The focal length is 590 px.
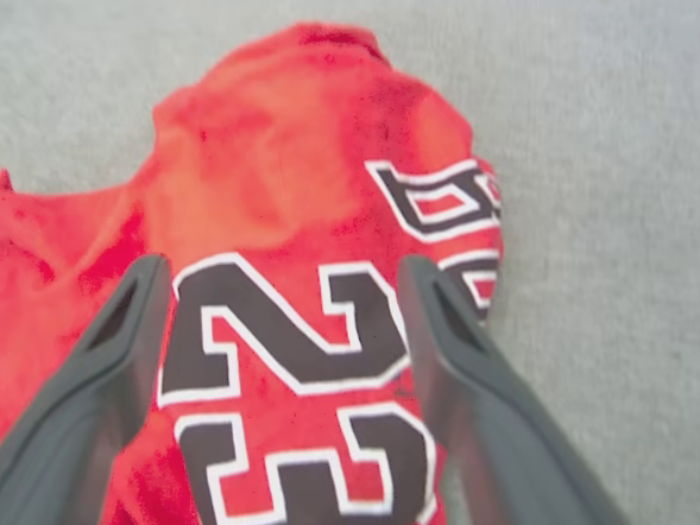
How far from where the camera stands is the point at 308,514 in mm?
152

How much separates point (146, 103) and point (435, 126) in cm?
16.6

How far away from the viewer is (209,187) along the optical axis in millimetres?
204

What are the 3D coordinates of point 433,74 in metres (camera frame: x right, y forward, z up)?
(0.043, 0.303, 0.098)

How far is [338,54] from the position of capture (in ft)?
0.668

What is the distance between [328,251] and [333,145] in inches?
1.42

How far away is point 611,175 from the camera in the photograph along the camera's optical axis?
0.859ft

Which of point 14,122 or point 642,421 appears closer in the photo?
point 642,421

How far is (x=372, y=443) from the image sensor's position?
0.165 m

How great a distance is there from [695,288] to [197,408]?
0.613ft

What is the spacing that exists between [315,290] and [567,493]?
116 mm

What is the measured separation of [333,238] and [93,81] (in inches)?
8.35

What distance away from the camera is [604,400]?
0.683 ft

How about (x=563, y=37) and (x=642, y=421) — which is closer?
(x=642, y=421)

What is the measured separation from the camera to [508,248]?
0.240 m

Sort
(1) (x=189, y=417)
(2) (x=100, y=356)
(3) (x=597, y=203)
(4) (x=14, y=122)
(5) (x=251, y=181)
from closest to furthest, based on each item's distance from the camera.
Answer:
1. (2) (x=100, y=356)
2. (1) (x=189, y=417)
3. (5) (x=251, y=181)
4. (3) (x=597, y=203)
5. (4) (x=14, y=122)

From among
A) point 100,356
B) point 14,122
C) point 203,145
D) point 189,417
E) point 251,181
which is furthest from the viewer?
point 14,122

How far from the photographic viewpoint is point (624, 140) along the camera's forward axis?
0.900ft

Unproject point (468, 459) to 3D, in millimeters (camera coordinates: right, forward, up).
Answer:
(16, 81, -26)

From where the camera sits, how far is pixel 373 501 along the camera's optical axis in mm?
159

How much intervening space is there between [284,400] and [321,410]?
11mm

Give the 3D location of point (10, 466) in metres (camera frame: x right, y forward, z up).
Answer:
(-0.039, 0.063, -0.024)

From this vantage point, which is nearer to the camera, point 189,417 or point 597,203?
point 189,417
